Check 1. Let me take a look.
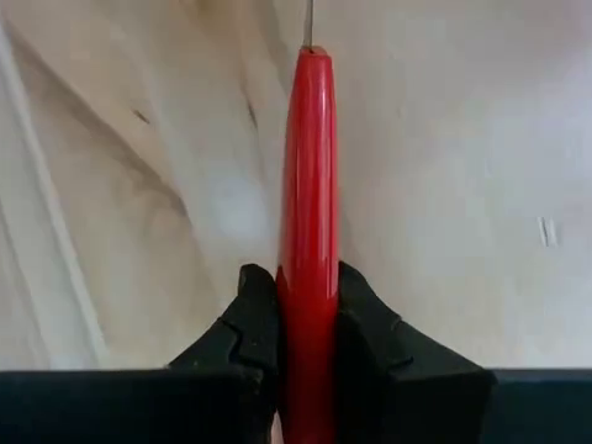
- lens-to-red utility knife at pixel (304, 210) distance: 8.4 cm.
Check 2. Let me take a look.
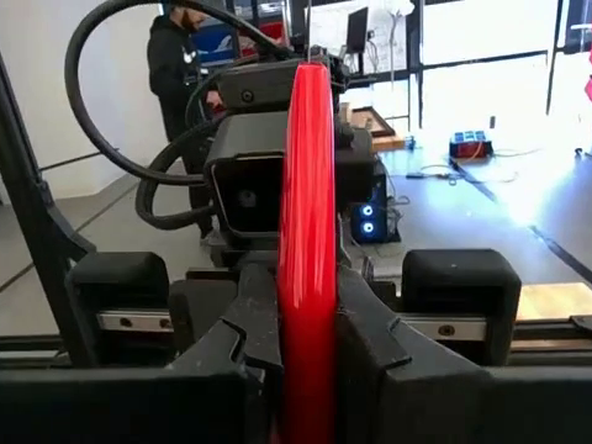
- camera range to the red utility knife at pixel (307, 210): 8.6 cm.
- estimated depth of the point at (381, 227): 261.2 cm.
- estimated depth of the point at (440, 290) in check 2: 16.2 cm.
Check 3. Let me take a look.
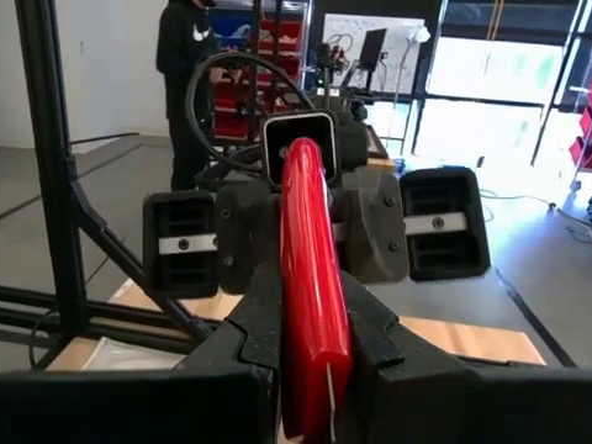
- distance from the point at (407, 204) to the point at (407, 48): 399.5 cm.
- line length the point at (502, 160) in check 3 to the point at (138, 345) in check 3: 446.1 cm.
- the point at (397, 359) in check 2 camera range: 6.3 cm.
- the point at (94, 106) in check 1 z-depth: 14.7 cm.
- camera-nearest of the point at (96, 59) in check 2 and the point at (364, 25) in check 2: The point at (364, 25) in check 2.
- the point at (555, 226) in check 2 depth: 257.0 cm.
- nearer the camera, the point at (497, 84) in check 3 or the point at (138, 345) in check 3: The point at (138, 345) in check 3.
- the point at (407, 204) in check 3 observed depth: 23.0 cm.
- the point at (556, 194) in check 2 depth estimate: 298.5 cm.
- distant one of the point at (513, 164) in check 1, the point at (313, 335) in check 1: The point at (513, 164) in check 1.
